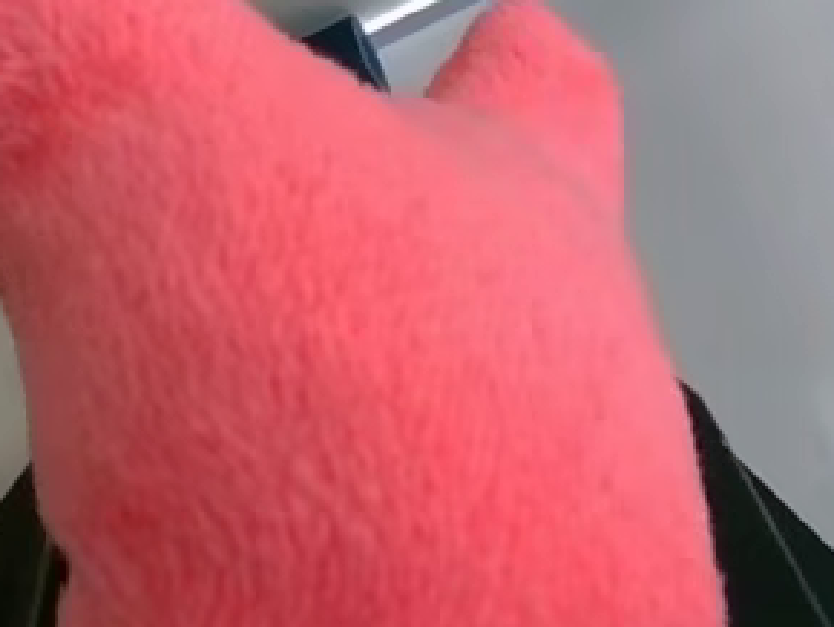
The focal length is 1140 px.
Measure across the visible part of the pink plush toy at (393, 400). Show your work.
Real size ≈ 3.8 cm
Endpoints: (35, 476), (659, 344)
Apparent size = √((659 - 35)² + (476 - 344)²) = 638 px
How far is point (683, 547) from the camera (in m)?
0.062
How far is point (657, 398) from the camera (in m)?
0.065
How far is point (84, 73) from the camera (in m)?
0.063
